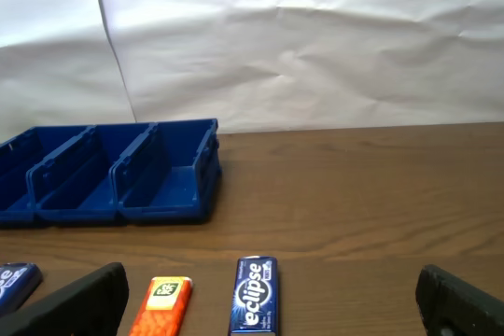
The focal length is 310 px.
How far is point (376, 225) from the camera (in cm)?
36.3
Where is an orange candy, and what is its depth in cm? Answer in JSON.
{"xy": [159, 320], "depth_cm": 25.2}
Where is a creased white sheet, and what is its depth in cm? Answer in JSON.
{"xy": [50, 80], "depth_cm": 56.3}
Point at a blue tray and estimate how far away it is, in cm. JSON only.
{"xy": [91, 185], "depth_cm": 45.0}
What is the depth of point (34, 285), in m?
0.299
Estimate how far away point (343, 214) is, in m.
0.384
